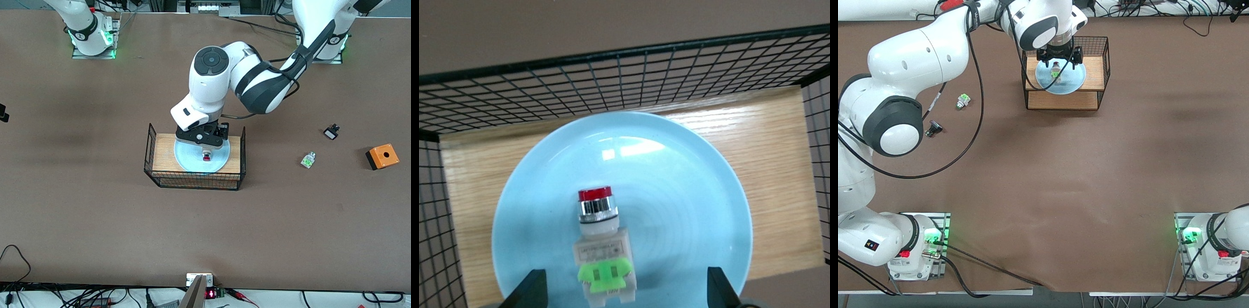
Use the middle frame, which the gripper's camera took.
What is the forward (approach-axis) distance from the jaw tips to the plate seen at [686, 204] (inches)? 2.3 inches.
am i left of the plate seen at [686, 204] Yes.
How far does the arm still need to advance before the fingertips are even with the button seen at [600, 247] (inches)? 1.1 inches.
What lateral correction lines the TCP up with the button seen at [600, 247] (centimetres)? Left: 2.1 centimetres.
